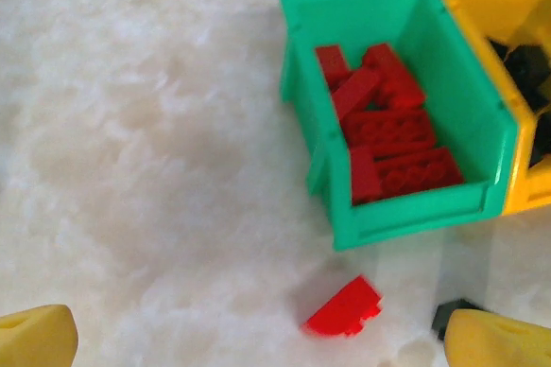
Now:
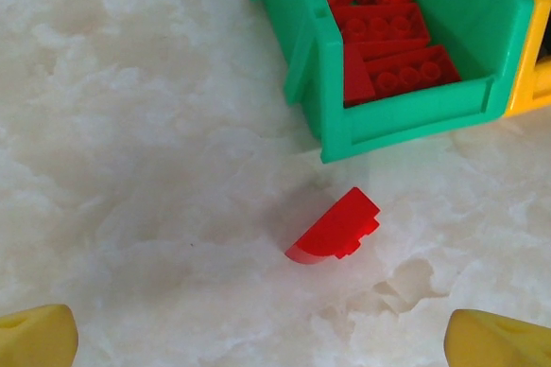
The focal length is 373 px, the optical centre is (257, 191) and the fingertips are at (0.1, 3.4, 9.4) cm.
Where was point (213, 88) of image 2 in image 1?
[245, 177]
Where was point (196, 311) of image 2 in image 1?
out of view
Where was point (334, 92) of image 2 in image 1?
[341, 197]
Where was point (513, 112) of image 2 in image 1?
[511, 211]
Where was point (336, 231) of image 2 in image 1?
[342, 313]
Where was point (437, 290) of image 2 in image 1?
out of view
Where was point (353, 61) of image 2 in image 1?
[363, 163]
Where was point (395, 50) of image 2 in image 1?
[404, 151]
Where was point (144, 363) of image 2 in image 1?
out of view
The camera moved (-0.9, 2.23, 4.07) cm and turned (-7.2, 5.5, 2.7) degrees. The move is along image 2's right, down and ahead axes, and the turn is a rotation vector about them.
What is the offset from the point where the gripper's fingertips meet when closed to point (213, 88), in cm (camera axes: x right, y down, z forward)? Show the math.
In image 1: (245, 177)
Lens distortion: small
Without the rotation = (245, 177) rotated by (7.2, -5.5, -2.7) degrees = (207, 131)
Parallax in y = 131 - 88 = 43 px
Pixels from centre = 131 - 191 = -60 px
Depth = (focal length * move down - pixels from centre * move ahead) / parallax = (373 * 2.23 - (-60) * 4.07) / 43 = (831.79 - (-244.2)) / 43 = 1075.99 / 43 = 25.0 cm
Right of the camera = (x - centre x) * depth / focal length = (213 - 257) * 25.0 / 373 = -2.9 cm
Down from the camera = (y - centre y) * depth / focal length = (88 - 191) * 25.0 / 373 = -6.9 cm
Offset = (right, down, depth) - fingertips = (-2.9, -6.9, 25.0) - (0.1, 3.4, 9.4) = (-3.0, -10.3, 15.6) cm
Between the fingers? no
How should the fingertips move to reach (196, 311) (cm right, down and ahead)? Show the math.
In image 1: out of view, so can't triangulate
Depth by eye: about 20.1 cm
Right of the camera = (x - centre x) * depth / focal length = (196 - 257) * 20.1 / 373 = -3.3 cm
Down from the camera = (y - centre y) * depth / focal length = (311 - 191) * 20.1 / 373 = 6.5 cm
Offset = (right, down, depth) - fingertips = (-3.3, 6.5, 20.1) - (0.1, 3.4, 9.4) = (-3.4, 3.1, 10.7) cm
Between the fingers? no
